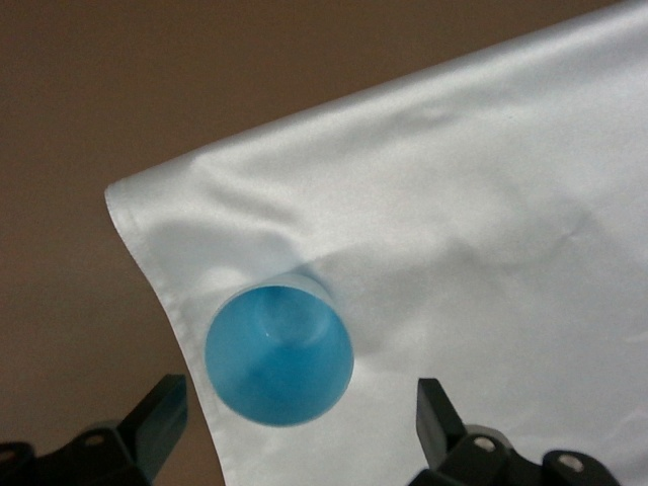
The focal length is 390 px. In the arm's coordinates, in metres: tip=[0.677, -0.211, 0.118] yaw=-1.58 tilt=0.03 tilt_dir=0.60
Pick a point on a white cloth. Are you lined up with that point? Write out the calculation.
White cloth: pixel (462, 199)
Spot straight below the gripper: (315, 324)
Error right in the image ≈ 0.102 m
Error up in the image ≈ 0.086 m
Image right, in the arm's axes = (cos(yaw), sin(yaw)) = (cos(-1.58), sin(-1.58)) = (-0.009, -1.000)
Image up, in the arm's axes = (-sin(yaw), cos(yaw)) = (1.000, -0.009)
Move = error right · image right + error up · image up = 0.102 · (-0.009, -1.000) + 0.086 · (1.000, -0.009) = (0.085, -0.103) m
Goal = tip + move = (0.677, -0.211) + (0.085, -0.103) = (0.762, -0.314) m
Distance to move = √(0.085² + (-0.103)²) = 0.134 m
Lined up (within 0.02 m)? 0.134 ≥ 0.02, so no
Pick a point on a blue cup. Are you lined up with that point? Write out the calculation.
Blue cup: pixel (277, 346)
Spot straight below the gripper: (315, 324)
Error right in the image ≈ -0.028 m
Error up in the image ≈ -0.015 m
Image right, in the arm's axes = (cos(yaw), sin(yaw)) = (cos(-1.58), sin(-1.58)) = (-0.009, -1.000)
Image up, in the arm's axes = (-sin(yaw), cos(yaw)) = (1.000, -0.009)
Move = error right · image right + error up · image up = -0.028 · (-0.009, -1.000) + (-0.015) · (1.000, -0.009) = (-0.015, 0.028) m
Goal = tip + move = (0.677, -0.211) + (-0.015, 0.028) = (0.662, -0.183) m
Distance to move = √((-0.015)² + 0.028²) = 0.032 m
Lined up (within 0.02 m)? 0.032 ≥ 0.02, so no
